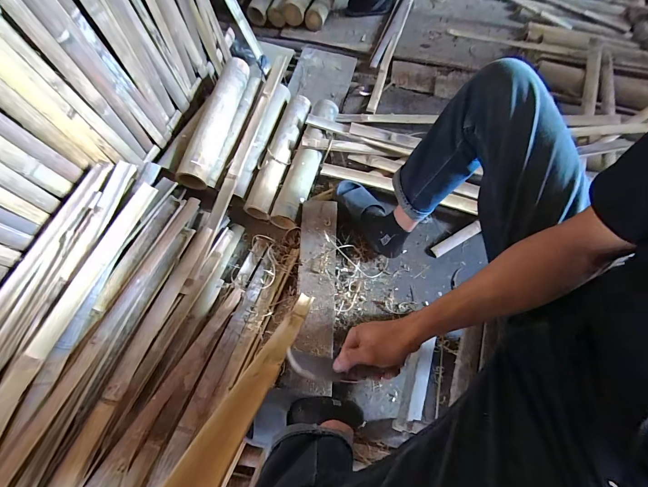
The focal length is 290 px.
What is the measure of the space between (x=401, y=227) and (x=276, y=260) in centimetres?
38.3

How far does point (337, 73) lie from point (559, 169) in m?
1.07

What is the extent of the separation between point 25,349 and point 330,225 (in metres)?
0.73

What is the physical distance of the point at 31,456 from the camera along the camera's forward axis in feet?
1.87

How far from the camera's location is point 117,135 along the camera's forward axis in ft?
2.67

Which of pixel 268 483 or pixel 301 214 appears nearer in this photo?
pixel 268 483

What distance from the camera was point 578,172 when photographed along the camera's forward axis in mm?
460

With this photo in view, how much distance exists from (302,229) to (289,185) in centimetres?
17.4

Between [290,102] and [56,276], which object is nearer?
[56,276]

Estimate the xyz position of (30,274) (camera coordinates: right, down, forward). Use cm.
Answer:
(-64.1, 6.8, 64.0)

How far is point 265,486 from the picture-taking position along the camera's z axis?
37.4 cm

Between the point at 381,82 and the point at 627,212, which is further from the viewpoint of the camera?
the point at 381,82

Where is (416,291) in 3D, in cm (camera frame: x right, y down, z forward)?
(27.9, 14.4, 88.8)

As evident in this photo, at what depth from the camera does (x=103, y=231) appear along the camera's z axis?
0.70 m

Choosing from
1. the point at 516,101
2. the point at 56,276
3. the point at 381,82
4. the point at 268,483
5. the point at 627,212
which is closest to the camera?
the point at 627,212

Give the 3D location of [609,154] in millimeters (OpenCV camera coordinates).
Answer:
(979, -304, 1004)

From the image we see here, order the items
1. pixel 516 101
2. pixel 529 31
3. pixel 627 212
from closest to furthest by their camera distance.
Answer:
pixel 627 212 < pixel 516 101 < pixel 529 31

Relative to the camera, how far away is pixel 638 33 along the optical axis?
4.492 ft

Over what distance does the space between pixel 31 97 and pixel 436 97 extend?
1.27 meters

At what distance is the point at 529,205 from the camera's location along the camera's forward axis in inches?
19.08

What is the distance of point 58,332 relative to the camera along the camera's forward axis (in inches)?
24.65

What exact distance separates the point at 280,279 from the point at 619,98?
140.8 cm

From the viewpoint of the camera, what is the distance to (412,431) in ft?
2.12
